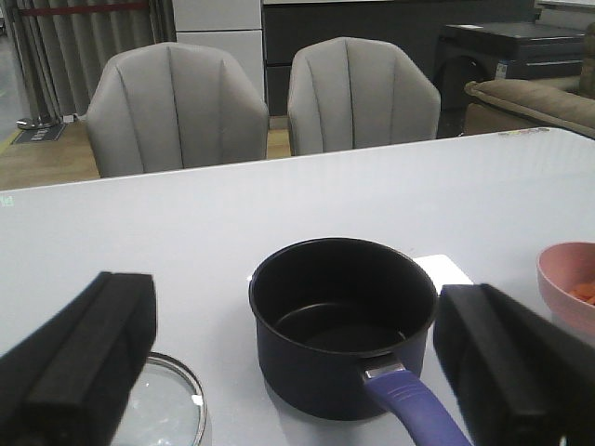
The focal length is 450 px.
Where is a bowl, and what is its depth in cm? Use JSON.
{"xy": [564, 264], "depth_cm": 52.5}
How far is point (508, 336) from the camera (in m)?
0.09
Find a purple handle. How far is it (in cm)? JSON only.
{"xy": [397, 390], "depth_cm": 31.0}
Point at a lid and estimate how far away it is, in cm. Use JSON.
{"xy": [165, 411], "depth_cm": 40.8}
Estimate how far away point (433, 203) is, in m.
0.76
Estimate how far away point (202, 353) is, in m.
0.47
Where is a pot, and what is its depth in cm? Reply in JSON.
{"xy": [344, 307], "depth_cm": 51.4}
